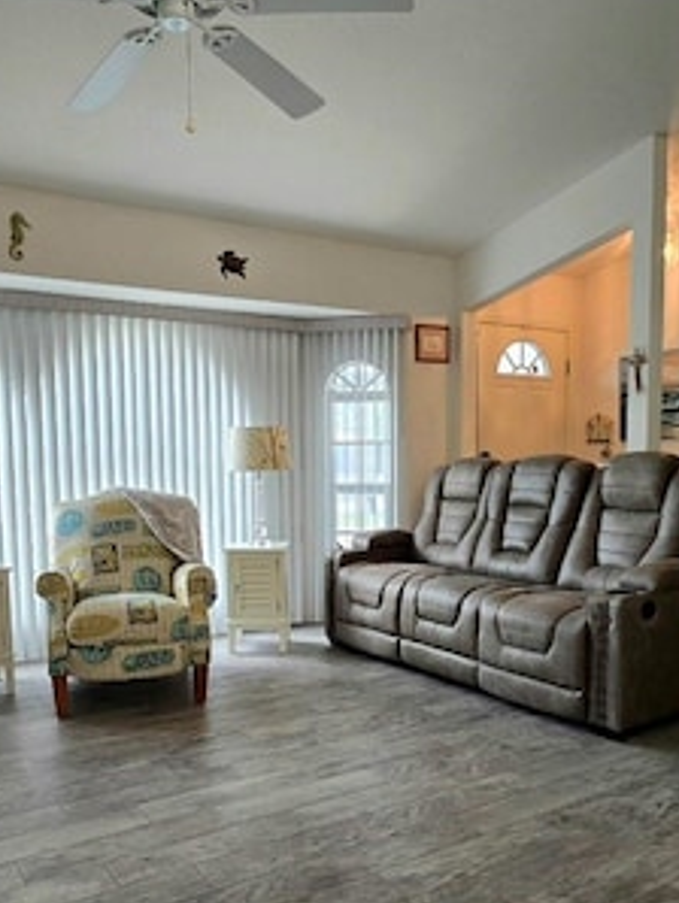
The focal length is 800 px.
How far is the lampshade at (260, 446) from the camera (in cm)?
486.3
